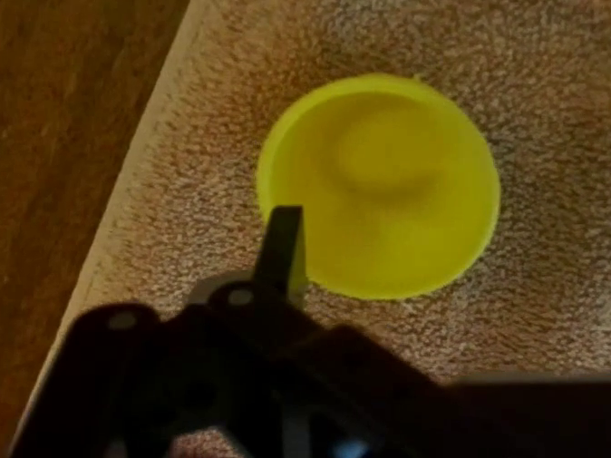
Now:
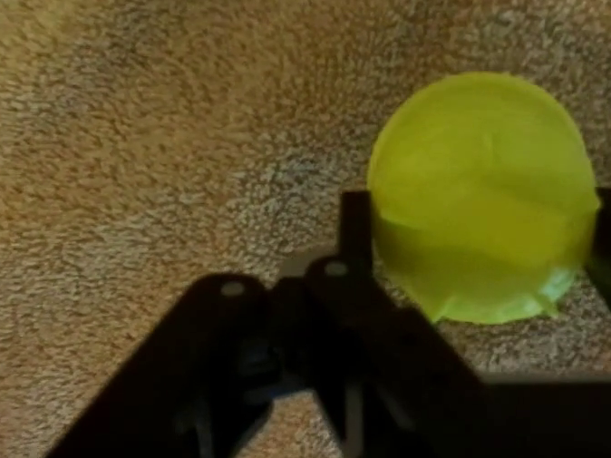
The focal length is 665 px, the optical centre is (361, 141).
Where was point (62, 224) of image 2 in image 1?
hidden
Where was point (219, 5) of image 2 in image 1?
out of view
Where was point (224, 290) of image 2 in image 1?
on the gripper
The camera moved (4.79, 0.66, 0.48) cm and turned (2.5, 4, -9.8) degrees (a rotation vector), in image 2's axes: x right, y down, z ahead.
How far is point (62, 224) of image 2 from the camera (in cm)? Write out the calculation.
Match in image 1: hidden, so can't triangulate
Depth ≈ 20.1 cm
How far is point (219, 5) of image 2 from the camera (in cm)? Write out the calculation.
Match in image 1: out of view, so can't triangulate
Depth ≈ 18.0 cm
